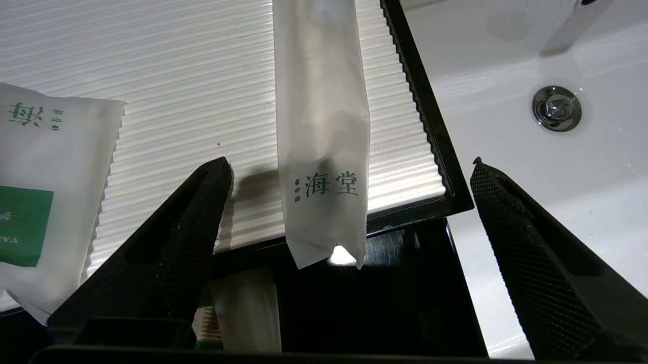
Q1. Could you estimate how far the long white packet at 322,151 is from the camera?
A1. From the lens, the long white packet at 322,151 is about 12.7 centimetres away.

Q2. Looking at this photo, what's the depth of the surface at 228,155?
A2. The distance from the camera to the surface at 228,155 is 13.8 centimetres.

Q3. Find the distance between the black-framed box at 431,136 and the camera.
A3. Relative to the camera, the black-framed box at 431,136 sits at a depth of 13.9 centimetres.

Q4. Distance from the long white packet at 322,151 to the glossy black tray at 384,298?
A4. From the glossy black tray at 384,298 to the long white packet at 322,151 it is 9.3 centimetres.

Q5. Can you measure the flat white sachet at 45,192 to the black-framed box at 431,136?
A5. The vector from the flat white sachet at 45,192 to the black-framed box at 431,136 has a length of 14.6 centimetres.

